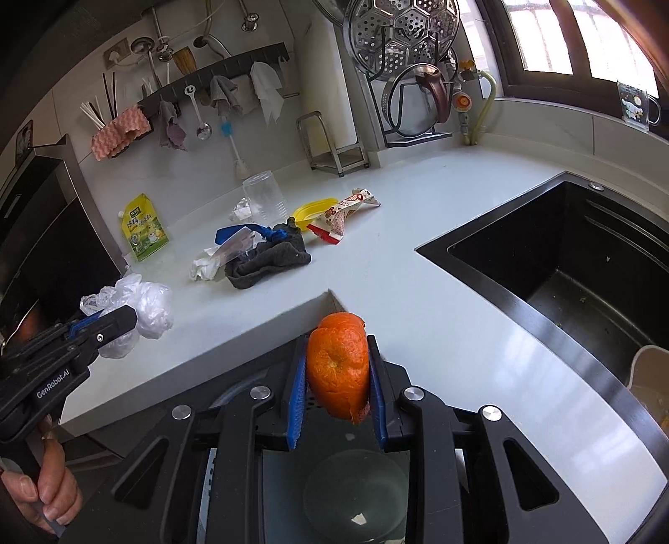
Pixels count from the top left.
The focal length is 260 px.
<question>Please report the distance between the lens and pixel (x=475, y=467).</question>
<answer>5.3 centimetres</answer>
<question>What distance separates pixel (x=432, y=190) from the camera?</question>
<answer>36.1 centimetres</answer>
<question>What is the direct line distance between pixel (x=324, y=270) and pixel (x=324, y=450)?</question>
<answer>29.8 centimetres</answer>
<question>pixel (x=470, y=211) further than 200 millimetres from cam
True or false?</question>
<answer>True</answer>
